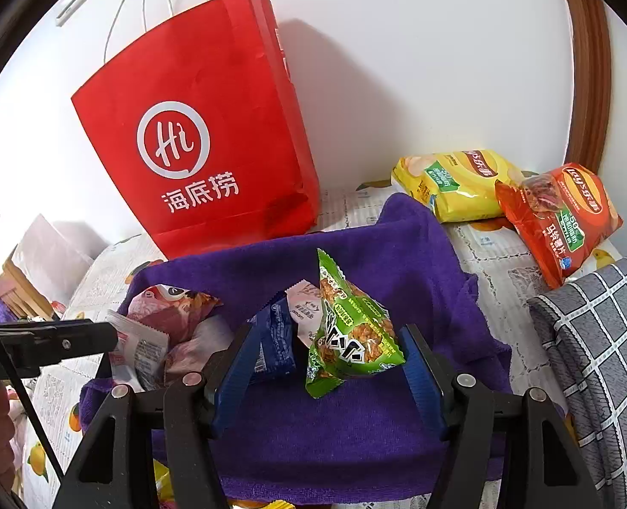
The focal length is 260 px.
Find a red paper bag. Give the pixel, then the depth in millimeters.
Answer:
(205, 141), 214 millimeters

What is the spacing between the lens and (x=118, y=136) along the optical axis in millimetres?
197

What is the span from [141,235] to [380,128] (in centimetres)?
46.2

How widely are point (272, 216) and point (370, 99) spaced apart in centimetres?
19.7

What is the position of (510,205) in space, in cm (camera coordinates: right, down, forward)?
(19.7, -5.1, 20.6)

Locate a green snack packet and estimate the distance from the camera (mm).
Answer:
[354,337], 112 mm

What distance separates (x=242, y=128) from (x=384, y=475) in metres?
0.282

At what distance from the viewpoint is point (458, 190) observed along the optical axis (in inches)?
9.13

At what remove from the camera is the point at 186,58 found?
156 millimetres

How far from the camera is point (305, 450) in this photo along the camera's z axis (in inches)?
5.25

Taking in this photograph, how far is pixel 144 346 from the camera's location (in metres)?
0.160

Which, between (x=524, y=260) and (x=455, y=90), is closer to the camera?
(x=524, y=260)

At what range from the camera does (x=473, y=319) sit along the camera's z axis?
0.130 metres

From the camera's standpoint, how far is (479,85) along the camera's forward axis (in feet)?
0.828

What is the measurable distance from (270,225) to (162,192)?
132 millimetres

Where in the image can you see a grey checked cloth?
[605, 337]

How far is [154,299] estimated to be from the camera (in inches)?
7.77

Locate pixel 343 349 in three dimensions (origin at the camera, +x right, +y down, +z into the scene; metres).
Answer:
(0.013, 0.044, 0.115)

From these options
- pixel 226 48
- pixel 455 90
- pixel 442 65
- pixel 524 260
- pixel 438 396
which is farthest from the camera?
pixel 455 90

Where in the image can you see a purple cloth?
(367, 430)

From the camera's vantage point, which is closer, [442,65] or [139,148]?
[139,148]

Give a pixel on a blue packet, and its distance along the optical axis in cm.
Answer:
(275, 341), 17.5 cm
